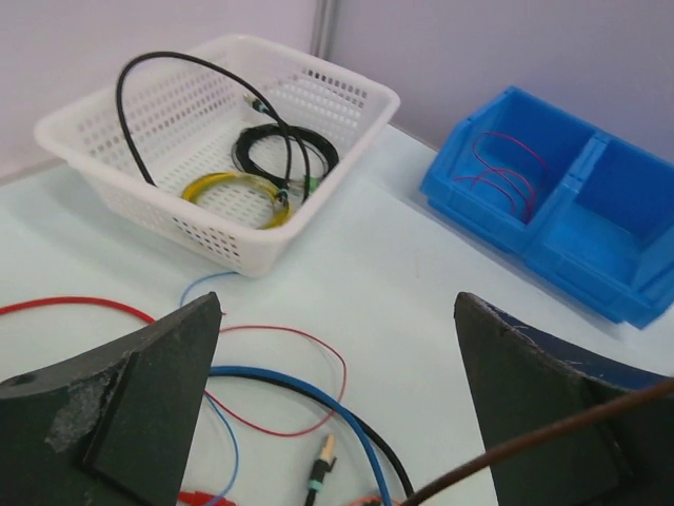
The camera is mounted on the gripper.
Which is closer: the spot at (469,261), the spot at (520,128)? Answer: the spot at (469,261)
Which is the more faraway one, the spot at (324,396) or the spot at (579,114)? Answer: the spot at (579,114)
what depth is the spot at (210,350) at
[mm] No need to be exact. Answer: 138 mm
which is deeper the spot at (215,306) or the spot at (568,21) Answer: the spot at (568,21)
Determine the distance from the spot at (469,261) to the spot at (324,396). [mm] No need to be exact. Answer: 266 mm
